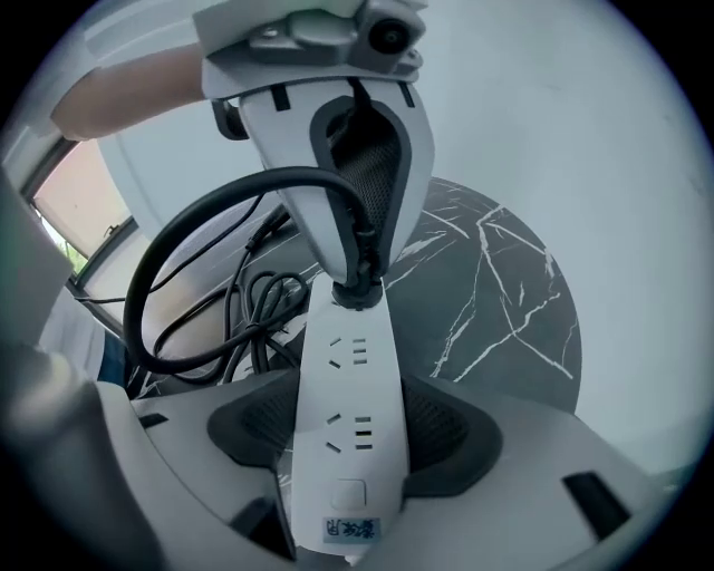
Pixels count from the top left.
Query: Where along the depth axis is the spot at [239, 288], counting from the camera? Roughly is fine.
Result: The depth of the spot at [239, 288] is 0.17 meters.
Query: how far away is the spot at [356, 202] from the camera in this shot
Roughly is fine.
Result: In this image, the depth of the spot at [356, 202] is roughly 0.07 meters.
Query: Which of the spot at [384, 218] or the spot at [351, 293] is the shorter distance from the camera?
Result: Between the spot at [384, 218] and the spot at [351, 293], the one closer to the camera is the spot at [384, 218].
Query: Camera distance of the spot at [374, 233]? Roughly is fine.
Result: The range from the camera to the spot at [374, 233] is 0.08 meters.
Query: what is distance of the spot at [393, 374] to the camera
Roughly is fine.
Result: In this image, the depth of the spot at [393, 374] is roughly 0.09 meters.
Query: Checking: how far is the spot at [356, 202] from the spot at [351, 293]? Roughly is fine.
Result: The straight-line distance between the spot at [356, 202] and the spot at [351, 293] is 0.06 meters.
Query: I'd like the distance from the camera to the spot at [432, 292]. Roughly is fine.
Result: The camera is separated from the spot at [432, 292] by 0.15 meters.
